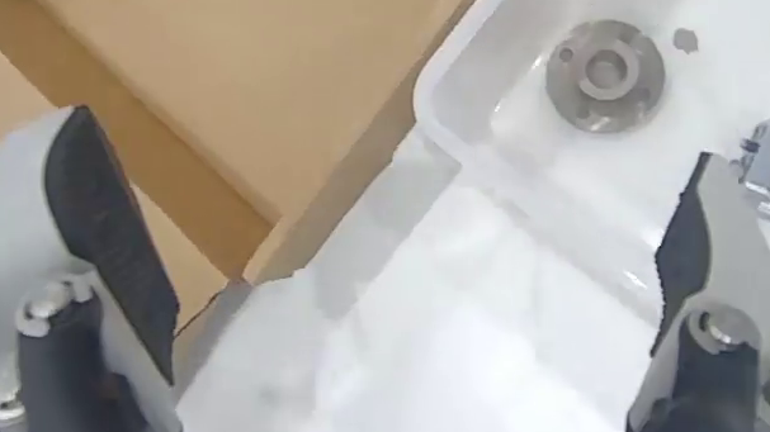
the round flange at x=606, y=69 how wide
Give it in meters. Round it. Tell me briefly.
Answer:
A grasp on the round flange at x=606, y=69 requires a jaw opening of about 0.05 meters.
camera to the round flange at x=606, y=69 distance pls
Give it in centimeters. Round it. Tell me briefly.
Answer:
The round flange at x=606, y=69 sits 29 centimeters from the camera.
